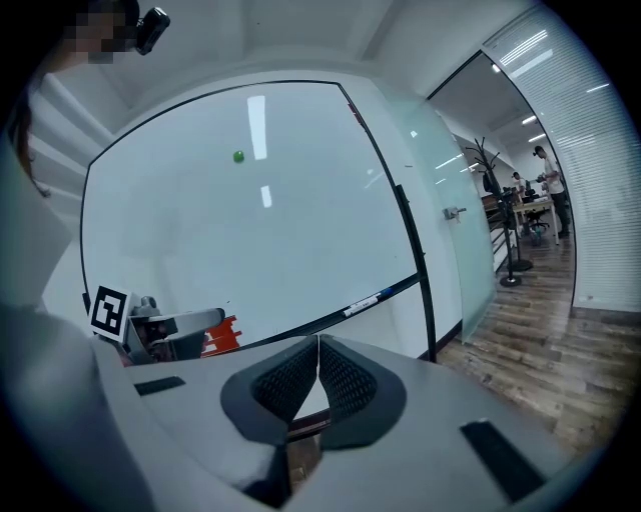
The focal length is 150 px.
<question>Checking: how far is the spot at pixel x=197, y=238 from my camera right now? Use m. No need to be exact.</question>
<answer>0.32 m</answer>
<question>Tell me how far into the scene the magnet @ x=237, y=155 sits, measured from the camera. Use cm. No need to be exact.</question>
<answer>35 cm</answer>
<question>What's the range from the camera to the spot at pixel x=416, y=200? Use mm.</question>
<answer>865 mm</answer>
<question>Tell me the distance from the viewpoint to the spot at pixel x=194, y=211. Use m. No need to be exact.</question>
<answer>0.32 m</answer>
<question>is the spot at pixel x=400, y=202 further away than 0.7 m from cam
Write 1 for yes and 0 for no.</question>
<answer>0</answer>
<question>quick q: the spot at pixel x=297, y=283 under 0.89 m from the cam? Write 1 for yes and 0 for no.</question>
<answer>1</answer>
